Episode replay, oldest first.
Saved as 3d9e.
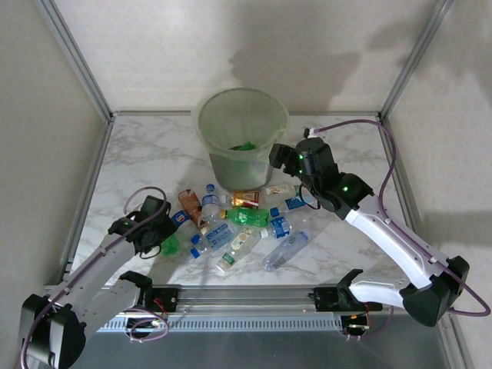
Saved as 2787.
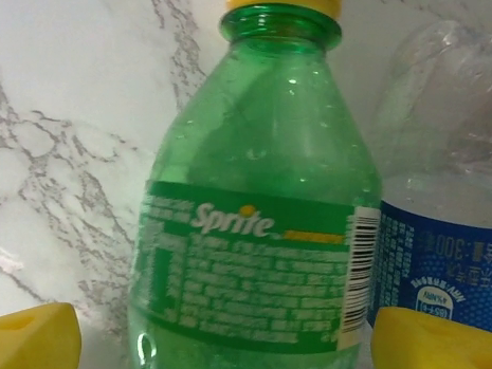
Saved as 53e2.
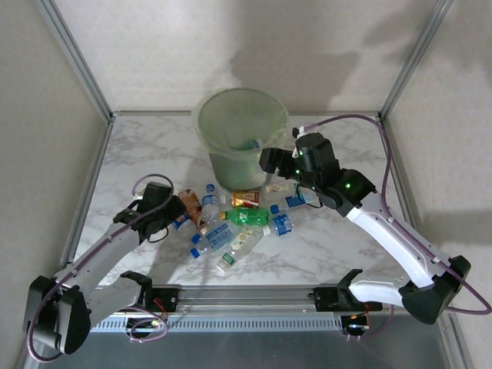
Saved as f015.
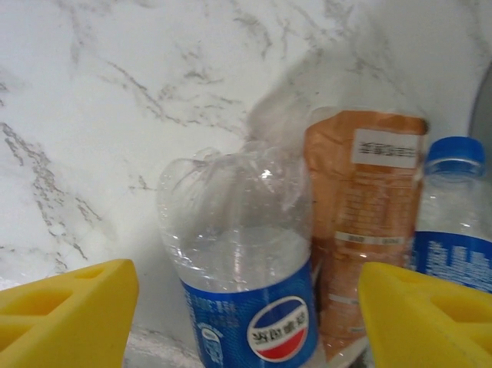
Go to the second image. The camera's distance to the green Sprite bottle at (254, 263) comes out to 86 mm.
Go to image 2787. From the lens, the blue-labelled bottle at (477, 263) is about 98 mm away.
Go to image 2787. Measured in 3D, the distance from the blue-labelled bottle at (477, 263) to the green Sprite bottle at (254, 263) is 54 mm.
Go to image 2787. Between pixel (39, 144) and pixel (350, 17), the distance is 107 mm.
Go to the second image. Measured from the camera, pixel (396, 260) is 111 mm away.
